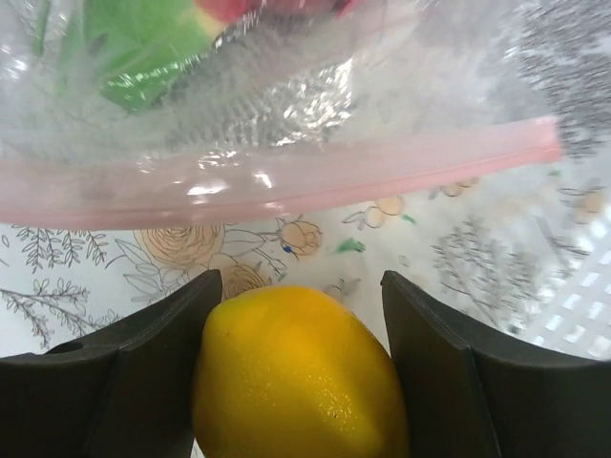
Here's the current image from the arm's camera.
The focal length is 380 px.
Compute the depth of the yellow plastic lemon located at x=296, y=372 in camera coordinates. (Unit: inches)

roughly 3.7 inches

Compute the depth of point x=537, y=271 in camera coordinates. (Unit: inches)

roughly 6.9 inches

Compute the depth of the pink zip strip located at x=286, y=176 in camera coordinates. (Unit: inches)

roughly 6.7 inches

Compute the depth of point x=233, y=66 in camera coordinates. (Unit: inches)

roughly 6.5 inches

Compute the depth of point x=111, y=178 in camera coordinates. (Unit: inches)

roughly 6.7 inches

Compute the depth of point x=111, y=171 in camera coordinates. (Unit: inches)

roughly 6.7 inches

